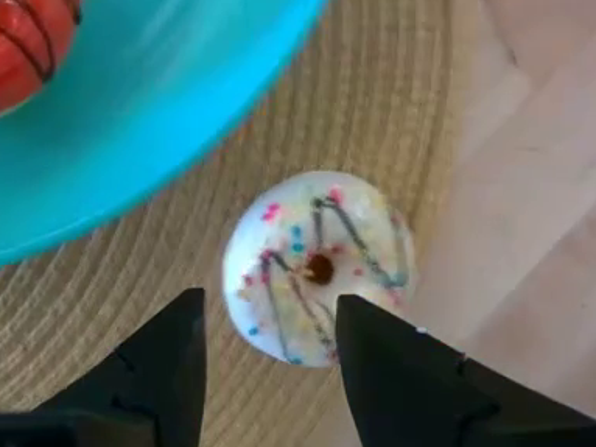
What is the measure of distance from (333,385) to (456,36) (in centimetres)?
14.3

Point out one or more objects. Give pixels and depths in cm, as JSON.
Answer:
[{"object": "teal plate", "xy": [137, 114], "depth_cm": 13.1}]

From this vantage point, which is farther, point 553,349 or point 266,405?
point 553,349

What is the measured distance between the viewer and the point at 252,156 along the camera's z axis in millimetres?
169

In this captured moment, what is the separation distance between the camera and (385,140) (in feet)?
0.629

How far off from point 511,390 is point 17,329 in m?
0.133

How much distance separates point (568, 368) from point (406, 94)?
0.151 m

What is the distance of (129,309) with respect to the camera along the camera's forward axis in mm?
158

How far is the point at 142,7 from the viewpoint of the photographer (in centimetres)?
13.8

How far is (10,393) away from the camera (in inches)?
5.65

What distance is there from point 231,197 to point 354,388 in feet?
0.288

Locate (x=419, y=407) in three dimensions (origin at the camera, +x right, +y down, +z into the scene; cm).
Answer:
(1.7, 2.6, 7.4)

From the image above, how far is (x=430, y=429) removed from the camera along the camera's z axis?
0.236ft

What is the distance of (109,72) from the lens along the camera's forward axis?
0.136 metres

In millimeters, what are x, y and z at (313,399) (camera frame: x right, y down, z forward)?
(6, 70, 202)

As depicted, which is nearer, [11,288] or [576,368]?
[11,288]

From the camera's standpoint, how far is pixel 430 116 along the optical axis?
199 millimetres

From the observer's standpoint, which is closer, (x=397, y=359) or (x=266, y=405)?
(x=397, y=359)
